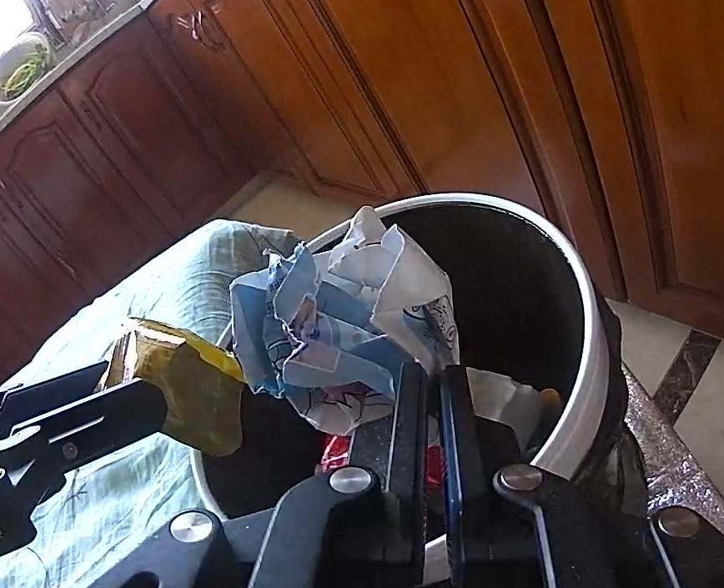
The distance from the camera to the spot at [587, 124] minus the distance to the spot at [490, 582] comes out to 40 cm.
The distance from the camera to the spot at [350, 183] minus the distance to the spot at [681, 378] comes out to 54 cm.
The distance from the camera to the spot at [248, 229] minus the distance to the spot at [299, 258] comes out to 34 cm.
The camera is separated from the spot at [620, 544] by 7 cm.
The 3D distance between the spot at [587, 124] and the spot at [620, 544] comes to 50 cm.
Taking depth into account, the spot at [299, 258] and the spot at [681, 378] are 64 cm apart.
